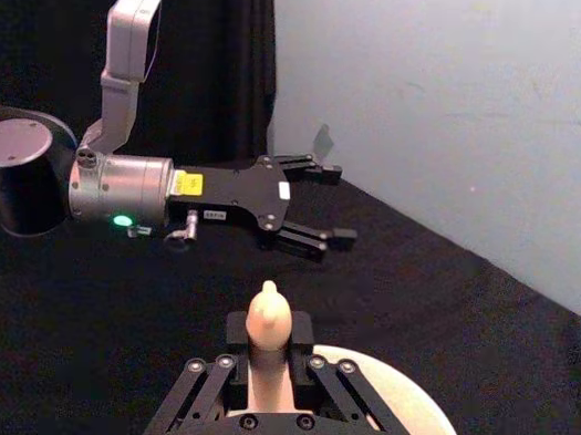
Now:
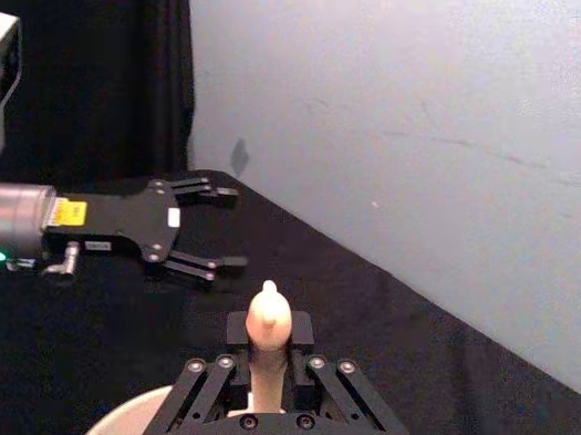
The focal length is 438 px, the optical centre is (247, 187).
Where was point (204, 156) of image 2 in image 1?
[285, 141]
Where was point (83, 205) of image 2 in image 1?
[200, 177]
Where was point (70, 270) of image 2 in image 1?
[192, 235]
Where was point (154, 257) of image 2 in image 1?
[269, 226]
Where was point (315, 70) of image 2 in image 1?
[410, 52]
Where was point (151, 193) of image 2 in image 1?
[260, 167]
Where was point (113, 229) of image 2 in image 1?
[229, 200]
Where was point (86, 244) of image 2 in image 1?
[204, 212]
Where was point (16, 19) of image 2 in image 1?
[159, 0]
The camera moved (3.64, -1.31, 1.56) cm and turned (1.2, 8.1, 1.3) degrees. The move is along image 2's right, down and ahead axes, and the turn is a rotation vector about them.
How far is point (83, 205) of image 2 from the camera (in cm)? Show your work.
Same point in image 1: (200, 177)
Lens distortion: small
Corrected for the turn = (200, 177) rotated by (-1.2, -8.1, -1.3) degrees = (136, 188)
Parallax in x = 136 - 83 = 53 px
Pixels from centre = 136 - 247 = -111 px
Depth = (focal length * move right - pixels from centre * move ahead) / parallax = (438 * 3.64 - (-111) * 1.56) / 53 = (1594.32 - (-173.16)) / 53 = 1767.48 / 53 = 33.3 cm
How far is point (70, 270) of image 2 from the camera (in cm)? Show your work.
Same point in image 1: (192, 235)
Lens distortion: small
Corrected for the turn = (192, 235) rotated by (-1.2, -8.1, -1.3) degrees = (129, 248)
Parallax in x = 129 - 70 = 59 px
Pixels from centre = 129 - 247 = -118 px
Depth = (focal length * move right - pixels from centre * move ahead) / parallax = (438 * 3.64 - (-118) * 1.56) / 59 = (1594.32 - (-184.08)) / 59 = 1778.4 / 59 = 30.1 cm
